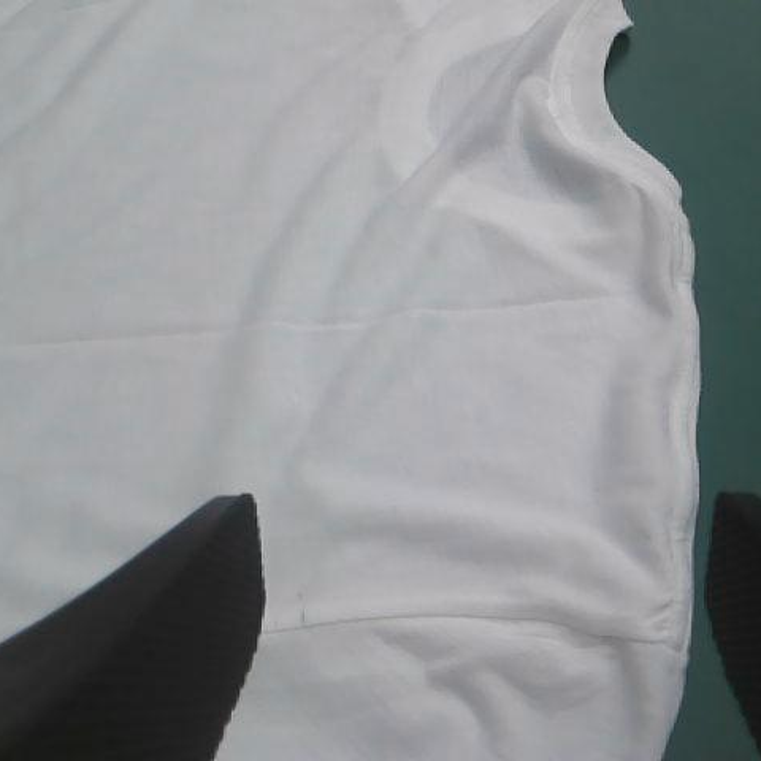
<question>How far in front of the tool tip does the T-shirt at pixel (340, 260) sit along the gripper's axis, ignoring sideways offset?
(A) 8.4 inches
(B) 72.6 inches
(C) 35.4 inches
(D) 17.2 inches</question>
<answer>A</answer>
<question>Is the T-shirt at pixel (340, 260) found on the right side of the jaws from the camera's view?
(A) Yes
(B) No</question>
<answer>B</answer>
